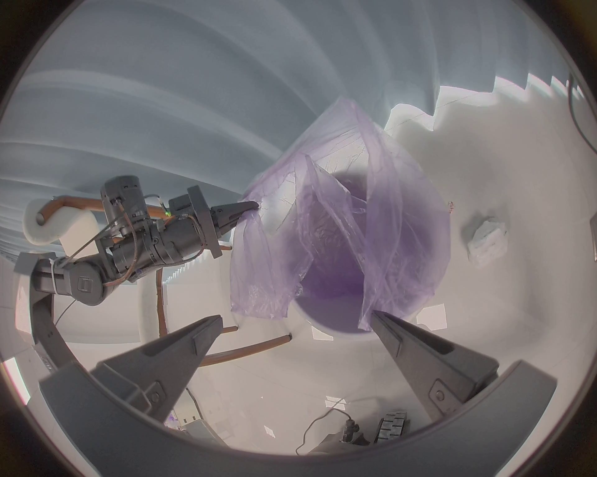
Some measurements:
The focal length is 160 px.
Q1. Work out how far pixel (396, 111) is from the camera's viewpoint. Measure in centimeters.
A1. Approx. 35.7 centimeters

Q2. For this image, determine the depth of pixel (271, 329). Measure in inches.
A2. Approx. 20.0 inches

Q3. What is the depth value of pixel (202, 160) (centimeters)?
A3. Approx. 35.3 centimeters

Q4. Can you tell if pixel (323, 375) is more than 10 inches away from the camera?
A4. Yes

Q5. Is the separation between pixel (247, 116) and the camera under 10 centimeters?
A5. No

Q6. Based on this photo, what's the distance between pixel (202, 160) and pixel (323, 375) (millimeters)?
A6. Approx. 670 millimeters

